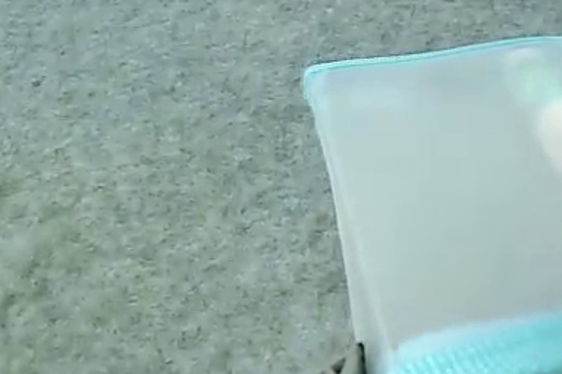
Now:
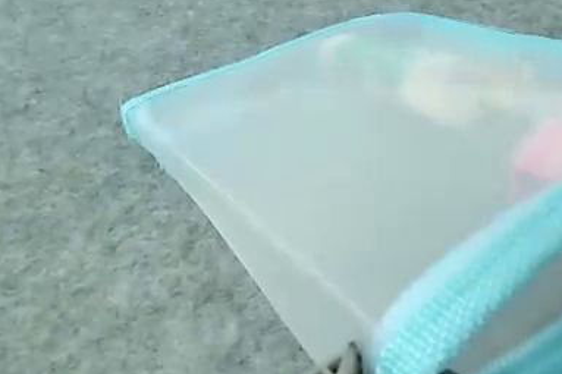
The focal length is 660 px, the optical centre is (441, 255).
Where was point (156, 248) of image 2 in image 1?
[285, 234]
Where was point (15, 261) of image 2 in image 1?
[154, 233]
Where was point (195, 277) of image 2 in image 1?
[321, 266]
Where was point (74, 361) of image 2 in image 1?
[202, 333]
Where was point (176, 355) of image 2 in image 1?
[299, 339]
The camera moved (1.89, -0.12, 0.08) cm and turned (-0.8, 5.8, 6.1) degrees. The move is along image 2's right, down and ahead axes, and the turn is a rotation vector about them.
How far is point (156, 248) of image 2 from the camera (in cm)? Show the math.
In image 1: (285, 234)
Lens distortion: small
With the camera's turn undone = (285, 234) rotated by (0.8, -5.8, -6.1) degrees = (211, 245)
Parallax in x = 211 − 156 = 55 px
Pixels from centre = 211 − 441 = -230 px
Depth = (focal length × move right − pixels from centre × move ahead) ÷ parallax = (660 × 1.89 − (-230) × 0.08) ÷ 55 = (1247.4 − (-18.4)) ÷ 55 = 1265.8 ÷ 55 = 23.0 cm
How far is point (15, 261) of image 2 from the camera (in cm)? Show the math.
In image 1: (154, 233)
Lens distortion: small
With the camera's turn undone = (154, 233) rotated by (0.8, -5.8, -6.1) degrees = (69, 258)
Parallax in x = 69 − 15 = 54 px
Pixels from centre = 69 − 441 = -372 px
Depth = (focal length × move right − pixels from centre × move ahead) ÷ parallax = (660 × 1.89 − (-372) × 0.08) ÷ 54 = (1247.4 − (-29.76)) ÷ 54 = 1277.16 ÷ 54 = 23.7 cm
